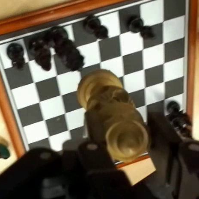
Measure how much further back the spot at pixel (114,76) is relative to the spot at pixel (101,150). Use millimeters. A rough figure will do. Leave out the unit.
116
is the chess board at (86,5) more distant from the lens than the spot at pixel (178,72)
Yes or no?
no
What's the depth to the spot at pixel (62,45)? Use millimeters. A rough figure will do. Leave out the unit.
436
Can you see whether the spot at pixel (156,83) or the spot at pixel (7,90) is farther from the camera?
spot at pixel (156,83)
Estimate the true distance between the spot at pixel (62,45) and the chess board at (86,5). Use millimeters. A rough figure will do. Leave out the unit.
95
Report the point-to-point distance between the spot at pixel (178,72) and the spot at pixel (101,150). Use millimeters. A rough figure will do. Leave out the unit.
512
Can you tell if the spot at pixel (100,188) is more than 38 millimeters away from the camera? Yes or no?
yes
